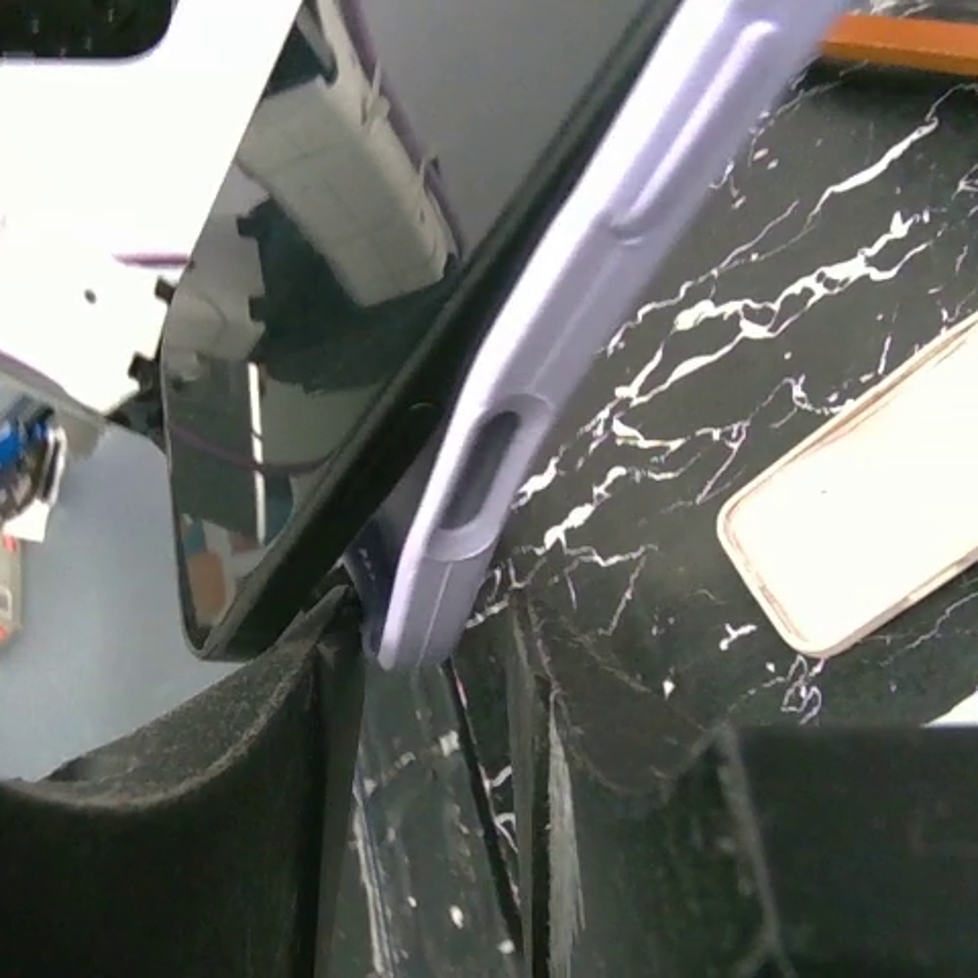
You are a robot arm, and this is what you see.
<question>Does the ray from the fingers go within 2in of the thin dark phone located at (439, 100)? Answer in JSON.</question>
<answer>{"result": false}</answer>
